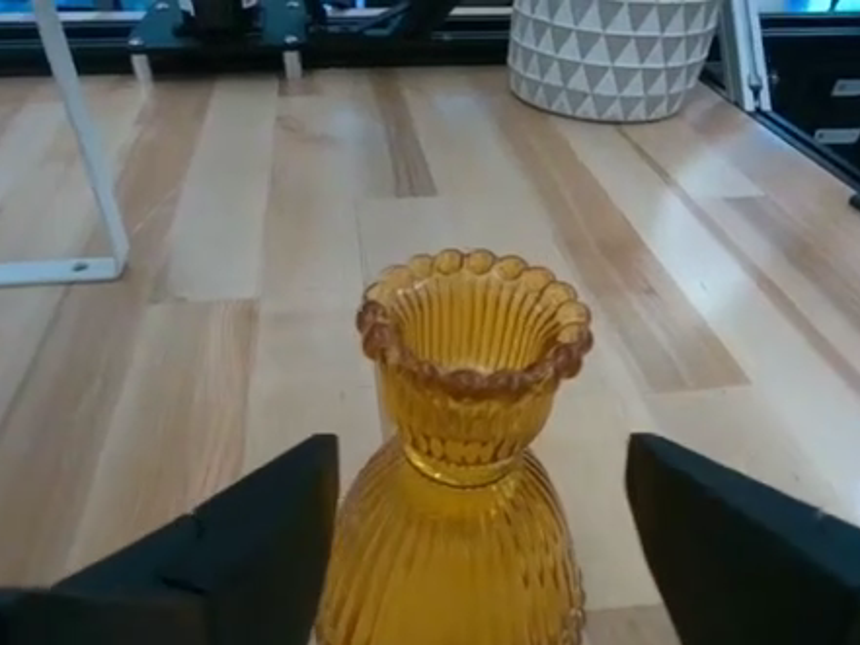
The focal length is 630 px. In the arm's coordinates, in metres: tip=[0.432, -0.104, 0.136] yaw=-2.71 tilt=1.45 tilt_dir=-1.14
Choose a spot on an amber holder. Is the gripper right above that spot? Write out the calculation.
Amber holder: at (465, 468)
Spot straight below the gripper: (487, 469)
Offset right in the picture ≈ -0.003 m
Offset up in the picture ≈ 0.003 m
Picture right, in the arm's axes = (cos(yaw), sin(yaw)) = (cos(-2.71), sin(-2.71)) = (-0.908, -0.418)
Picture up, in the arm's axes = (-sin(yaw), cos(yaw)) = (0.418, -0.908)
Move = offset right × picture right + offset up × picture up = -0.003 × (-0.908, -0.418) + 0.003 × (0.418, -0.908) = (0.004, -0.001) m
New position = tip + move = (0.432, -0.104) + (0.004, -0.001) = (0.436, -0.105) m
Length of the move = √(0.004² + (-0.001)²) = 0.004 m
Lined up (within 0.02 m)? 0.004 < 0.02, so yes
